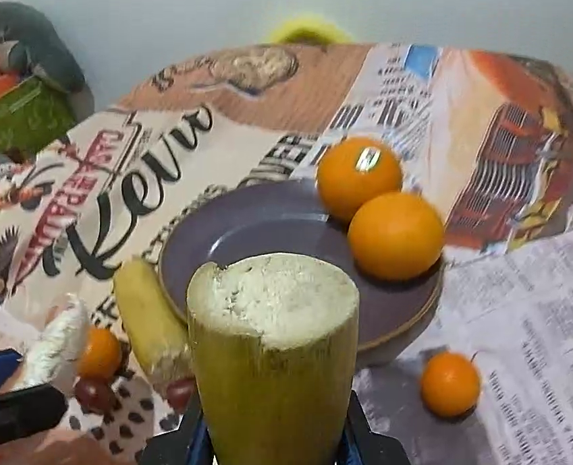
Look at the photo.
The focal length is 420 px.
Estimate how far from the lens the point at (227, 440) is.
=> Roughly 7.9 cm from the viewpoint.
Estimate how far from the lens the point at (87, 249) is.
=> Roughly 35.6 cm from the viewpoint.
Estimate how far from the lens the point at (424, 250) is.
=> Roughly 25.4 cm from the viewpoint.
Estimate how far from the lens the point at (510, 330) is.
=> Roughly 22.9 cm from the viewpoint.
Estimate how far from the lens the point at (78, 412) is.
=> Roughly 22.0 cm from the viewpoint.
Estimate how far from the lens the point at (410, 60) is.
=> Roughly 54.0 cm from the viewpoint.
